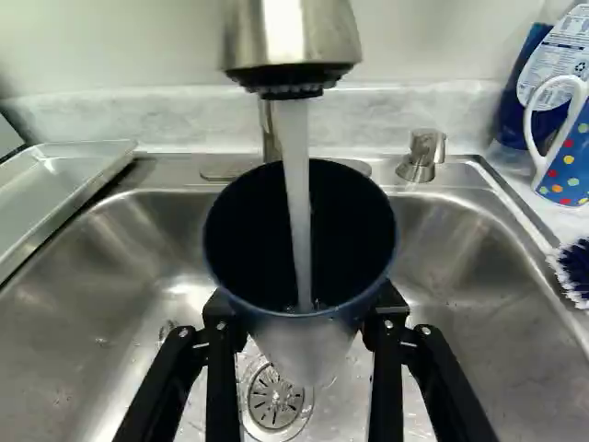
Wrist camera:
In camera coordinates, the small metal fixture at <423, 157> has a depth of 288mm.
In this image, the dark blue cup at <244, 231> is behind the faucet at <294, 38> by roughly 65mm.
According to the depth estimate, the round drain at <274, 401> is 321mm from the camera.
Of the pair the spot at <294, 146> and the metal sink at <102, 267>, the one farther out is the metal sink at <102, 267>.
